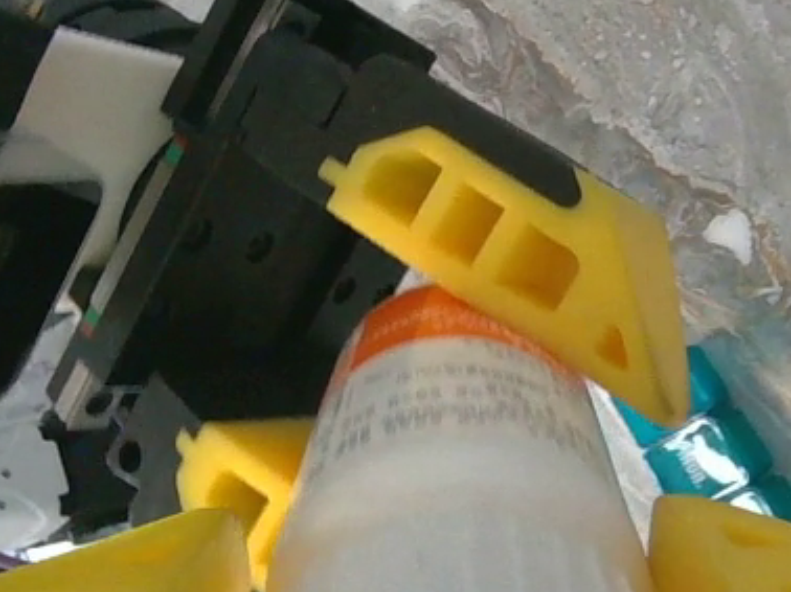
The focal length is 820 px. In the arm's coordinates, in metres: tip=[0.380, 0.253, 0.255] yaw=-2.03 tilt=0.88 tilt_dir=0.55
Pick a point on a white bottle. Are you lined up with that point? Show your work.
White bottle: at (461, 576)
Spot straight below the gripper: (447, 540)
Gap right in the picture ~ 0.017 m
Gap up in the picture ~ 0.006 m (measured in the arm's xy plane; from this camera angle, the point appears below the landing spot)
Picture right, in the arm's axes = (cos(yaw), sin(yaw)) = (cos(-2.03), sin(-2.03)) = (-0.443, -0.896)
Picture up, in the arm's axes = (-sin(yaw), cos(yaw)) = (0.896, -0.443)
Move = gap right * picture right + gap up * picture up = 0.017 * (-0.443, -0.896) + 0.006 * (0.896, -0.443) = (-0.002, -0.018) m
New position = tip + move = (0.380, 0.253) + (-0.002, -0.018) = (0.378, 0.235) m
Distance to move = sqrt((-0.002)**2 + (-0.018)**2) = 0.018 m
Lined up (within 0.02 m)? 0.018 < 0.02, so yes
